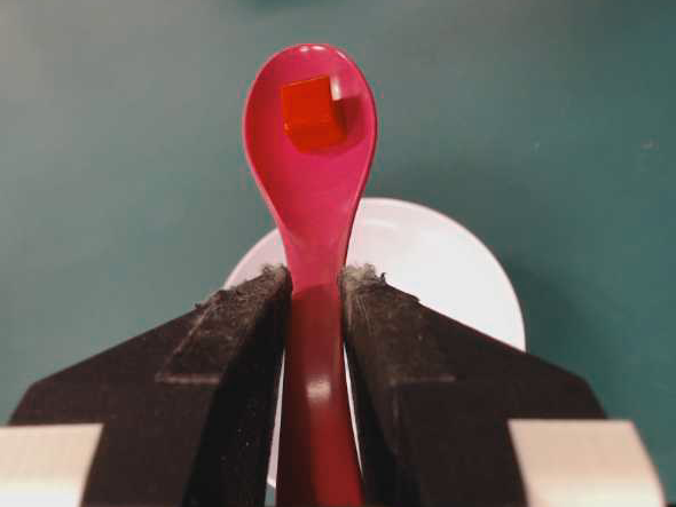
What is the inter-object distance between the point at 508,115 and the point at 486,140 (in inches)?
0.88

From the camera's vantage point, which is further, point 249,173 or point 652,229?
point 249,173

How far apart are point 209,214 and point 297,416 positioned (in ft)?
1.12

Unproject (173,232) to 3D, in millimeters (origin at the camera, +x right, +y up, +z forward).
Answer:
(-105, 13, 475)

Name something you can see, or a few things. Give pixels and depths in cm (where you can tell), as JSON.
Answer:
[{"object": "block", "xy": [312, 112]}, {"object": "spoon", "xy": [312, 188], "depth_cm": 17.6}, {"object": "bowl", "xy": [443, 267], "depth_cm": 38.9}]

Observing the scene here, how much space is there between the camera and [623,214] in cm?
41.9

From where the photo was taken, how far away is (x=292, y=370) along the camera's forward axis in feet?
0.50

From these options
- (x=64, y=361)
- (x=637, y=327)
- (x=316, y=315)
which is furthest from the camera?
(x=64, y=361)

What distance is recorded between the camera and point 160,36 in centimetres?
55.7

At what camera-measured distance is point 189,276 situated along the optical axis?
45.8 centimetres

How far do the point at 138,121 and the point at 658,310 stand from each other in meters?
0.36

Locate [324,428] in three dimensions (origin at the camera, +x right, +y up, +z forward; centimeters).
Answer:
(-0.3, -3.4, 14.5)

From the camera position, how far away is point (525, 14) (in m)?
0.50

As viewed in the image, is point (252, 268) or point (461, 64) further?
point (461, 64)

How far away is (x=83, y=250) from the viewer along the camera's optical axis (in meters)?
0.48

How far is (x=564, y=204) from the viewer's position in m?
0.43

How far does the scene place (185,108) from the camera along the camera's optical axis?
20.50 inches

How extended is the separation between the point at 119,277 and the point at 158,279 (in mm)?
27
